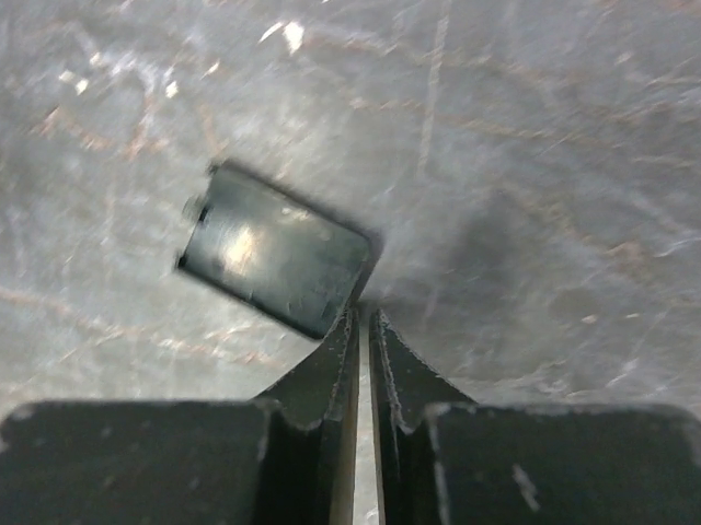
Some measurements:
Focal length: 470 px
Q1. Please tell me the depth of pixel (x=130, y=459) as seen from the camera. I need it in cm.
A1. About 3.2 cm.

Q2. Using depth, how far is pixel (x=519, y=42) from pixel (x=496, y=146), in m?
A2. About 0.028 m.

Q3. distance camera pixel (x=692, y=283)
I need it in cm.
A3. About 13.3 cm.

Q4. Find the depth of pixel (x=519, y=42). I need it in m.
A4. About 0.128 m.

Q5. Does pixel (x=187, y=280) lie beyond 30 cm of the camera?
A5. No.

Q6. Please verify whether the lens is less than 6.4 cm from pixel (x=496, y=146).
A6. No.

